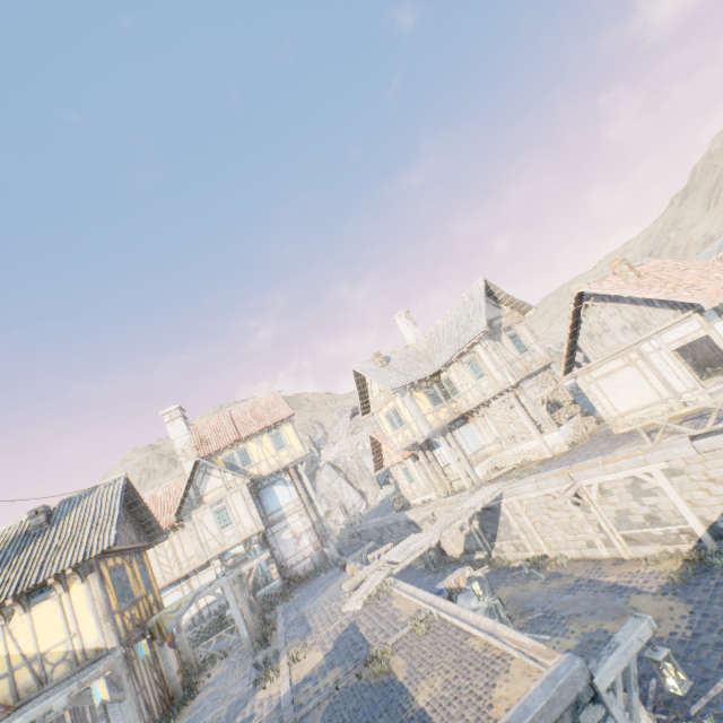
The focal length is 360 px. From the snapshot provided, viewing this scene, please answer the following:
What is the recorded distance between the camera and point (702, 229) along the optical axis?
78.9 meters

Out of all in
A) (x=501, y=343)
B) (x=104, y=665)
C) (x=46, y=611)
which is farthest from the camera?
(x=501, y=343)

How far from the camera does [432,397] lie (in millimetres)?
22078

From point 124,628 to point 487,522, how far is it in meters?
16.0

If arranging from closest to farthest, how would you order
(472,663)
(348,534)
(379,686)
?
(472,663) → (379,686) → (348,534)

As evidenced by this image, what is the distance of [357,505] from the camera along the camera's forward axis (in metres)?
57.7

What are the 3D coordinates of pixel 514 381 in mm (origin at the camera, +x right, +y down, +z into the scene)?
(7920, 1023, 18703)

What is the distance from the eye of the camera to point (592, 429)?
19.0 metres

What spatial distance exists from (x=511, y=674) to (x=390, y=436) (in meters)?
18.0

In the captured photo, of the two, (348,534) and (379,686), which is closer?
(379,686)

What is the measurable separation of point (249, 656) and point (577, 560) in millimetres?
13642

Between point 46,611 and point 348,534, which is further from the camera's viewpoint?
point 348,534

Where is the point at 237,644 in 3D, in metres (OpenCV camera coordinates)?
(-5.66, 12.94, 16.53)

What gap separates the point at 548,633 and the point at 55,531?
1755 centimetres

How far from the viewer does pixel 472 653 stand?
271 inches

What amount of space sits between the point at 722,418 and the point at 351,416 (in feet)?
204

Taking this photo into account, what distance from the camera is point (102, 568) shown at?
41.1 ft

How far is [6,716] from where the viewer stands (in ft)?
32.9

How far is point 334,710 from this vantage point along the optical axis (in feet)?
25.0

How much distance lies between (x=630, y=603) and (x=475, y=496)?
7390 millimetres

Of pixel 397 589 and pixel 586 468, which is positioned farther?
pixel 586 468

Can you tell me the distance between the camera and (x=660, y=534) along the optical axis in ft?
39.7

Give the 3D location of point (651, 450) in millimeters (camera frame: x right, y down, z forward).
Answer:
(9249, 2831, 11539)
